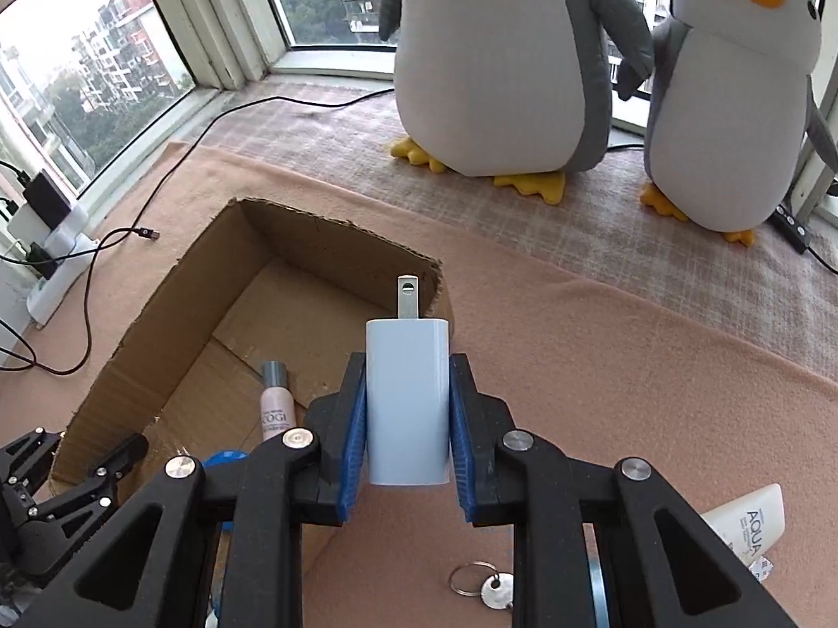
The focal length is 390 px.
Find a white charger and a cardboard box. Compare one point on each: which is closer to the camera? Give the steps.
White charger: pixel (406, 348), depth ≈ 10.2 cm
Cardboard box: pixel (273, 279), depth ≈ 27.6 cm
Comparison: 10.2 < 27.6
Closer: white charger
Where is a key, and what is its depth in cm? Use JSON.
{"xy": [498, 588], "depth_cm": 14.1}
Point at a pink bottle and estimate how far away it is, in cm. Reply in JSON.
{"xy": [277, 400], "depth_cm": 20.2}
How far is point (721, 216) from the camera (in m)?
0.213
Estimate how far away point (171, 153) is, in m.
0.443
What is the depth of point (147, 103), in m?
0.447
